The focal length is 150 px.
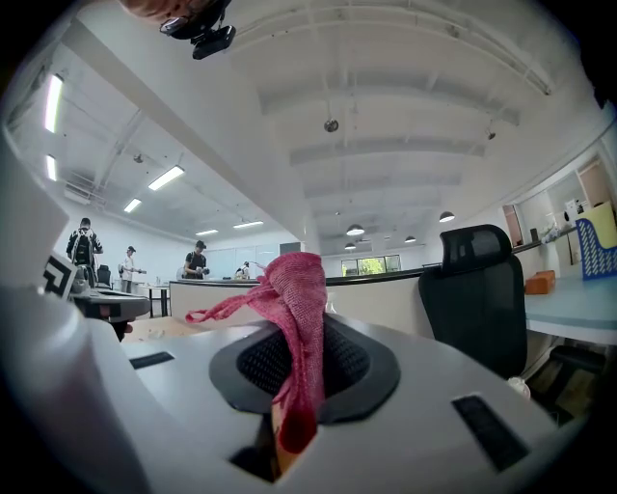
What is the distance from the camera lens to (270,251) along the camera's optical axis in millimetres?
5241

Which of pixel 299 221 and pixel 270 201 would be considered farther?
pixel 299 221

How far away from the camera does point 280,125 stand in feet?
7.16

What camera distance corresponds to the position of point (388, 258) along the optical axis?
223.16 inches

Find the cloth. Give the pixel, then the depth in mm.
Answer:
[300, 287], 95 mm

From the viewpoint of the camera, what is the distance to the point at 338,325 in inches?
3.30

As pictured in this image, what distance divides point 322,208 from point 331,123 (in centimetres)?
345.9

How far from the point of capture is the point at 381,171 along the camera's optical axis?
3352 millimetres

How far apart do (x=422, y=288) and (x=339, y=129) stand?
304.4 centimetres

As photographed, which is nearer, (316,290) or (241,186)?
(316,290)

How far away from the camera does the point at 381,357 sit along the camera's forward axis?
0.05 metres

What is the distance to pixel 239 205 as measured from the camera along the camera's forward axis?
4.21 metres

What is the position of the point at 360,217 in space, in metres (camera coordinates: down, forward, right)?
(-0.999, 5.340, 1.910)

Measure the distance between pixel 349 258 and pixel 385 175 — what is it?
356.9cm

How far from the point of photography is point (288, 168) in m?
3.12

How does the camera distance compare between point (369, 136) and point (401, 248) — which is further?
point (401, 248)

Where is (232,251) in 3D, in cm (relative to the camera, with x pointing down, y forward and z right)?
(30.2, 540.3, -307.3)

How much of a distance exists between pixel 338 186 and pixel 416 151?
220.8 cm
